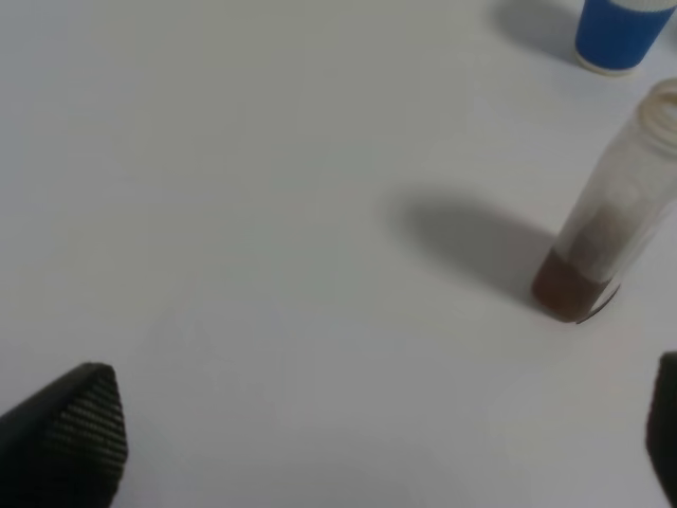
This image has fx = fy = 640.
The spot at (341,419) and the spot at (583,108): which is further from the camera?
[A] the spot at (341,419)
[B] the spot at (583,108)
[B] the spot at (583,108)
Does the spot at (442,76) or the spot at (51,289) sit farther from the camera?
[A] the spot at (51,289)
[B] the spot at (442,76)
[B] the spot at (442,76)
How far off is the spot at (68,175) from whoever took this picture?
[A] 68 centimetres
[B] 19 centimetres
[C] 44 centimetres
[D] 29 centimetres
[C] 44 centimetres
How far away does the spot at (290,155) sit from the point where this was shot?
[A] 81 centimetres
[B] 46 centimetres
[B] 46 centimetres
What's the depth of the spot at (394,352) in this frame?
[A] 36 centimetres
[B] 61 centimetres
[A] 36 centimetres
